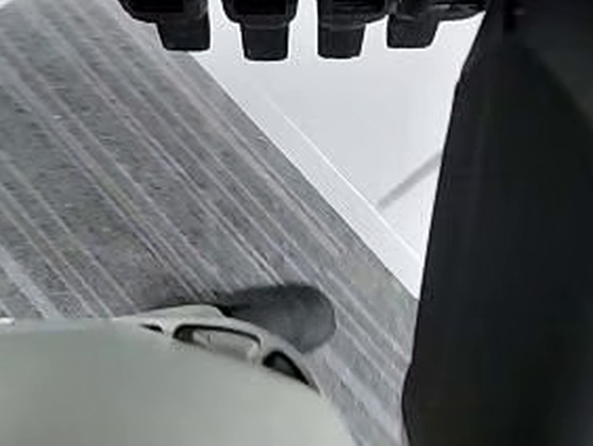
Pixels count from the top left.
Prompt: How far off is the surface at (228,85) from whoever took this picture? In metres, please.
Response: About 0.657 metres.

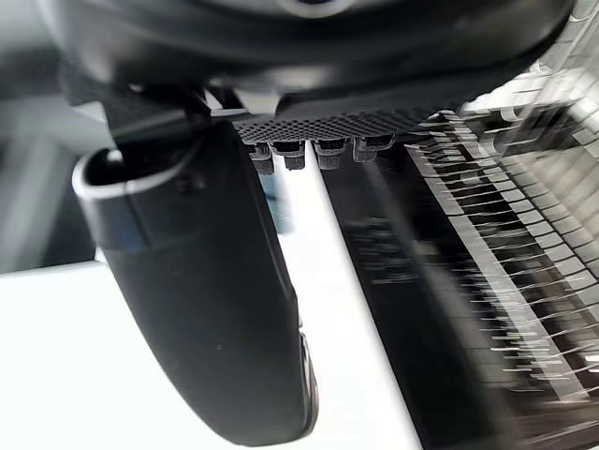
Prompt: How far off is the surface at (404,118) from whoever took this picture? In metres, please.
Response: About 0.066 metres.

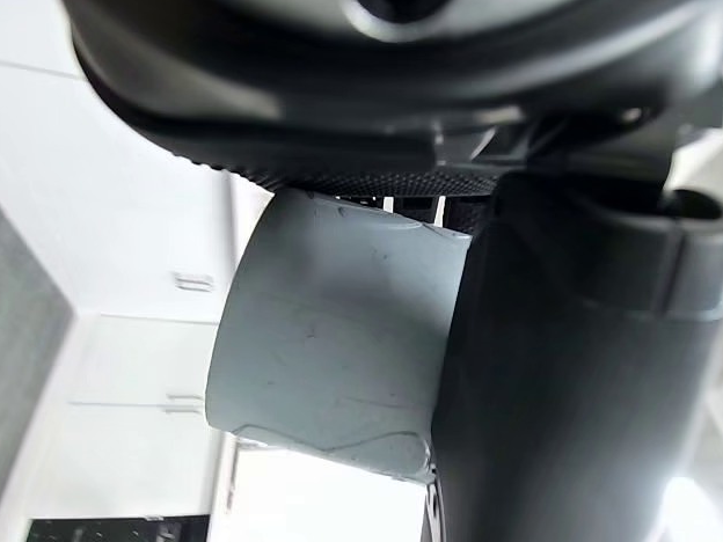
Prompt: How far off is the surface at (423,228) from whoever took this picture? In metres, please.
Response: About 0.084 metres.

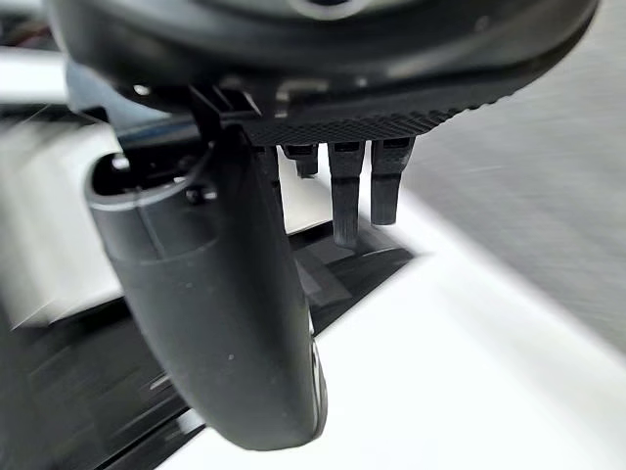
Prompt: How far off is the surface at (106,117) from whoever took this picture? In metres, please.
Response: About 0.052 metres.

